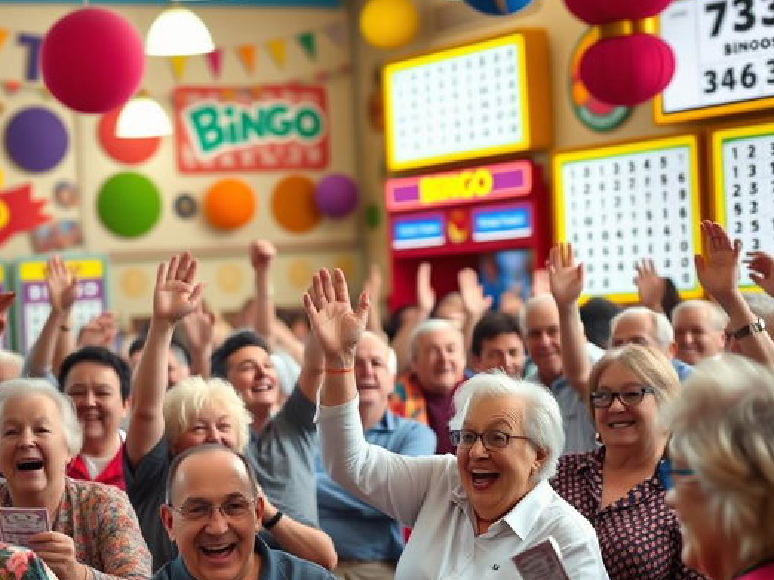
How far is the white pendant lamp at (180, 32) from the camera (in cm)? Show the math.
Opposite edges: (145, 43), (214, 44)
Physical span ≈ 39.0 cm
Apparent span = √((214 - 145)² + (44 - 43)²) = 69 px
Focal length ≈ 1480 px
Distance from the camera = focal length · physical span / apparent span = 1480 · 39.0 / 69 = 836.5 cm
